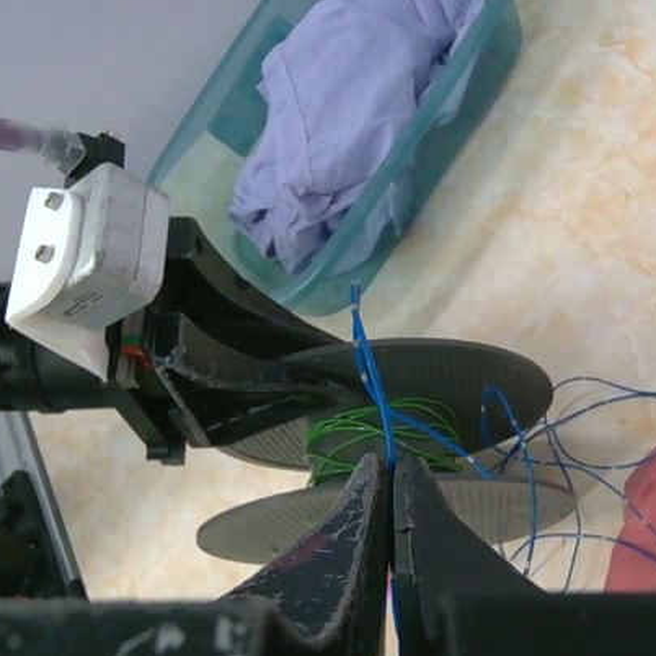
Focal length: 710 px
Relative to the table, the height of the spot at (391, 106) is 6.6 cm.
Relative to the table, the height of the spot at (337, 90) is 8.4 cm.
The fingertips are 30.7 cm off the table.
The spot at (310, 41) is 9.6 cm above the table.
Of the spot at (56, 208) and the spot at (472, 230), the spot at (56, 208) is higher.
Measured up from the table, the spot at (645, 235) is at 0.0 cm.
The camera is 43.5 cm above the table.
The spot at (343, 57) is 8.9 cm above the table.
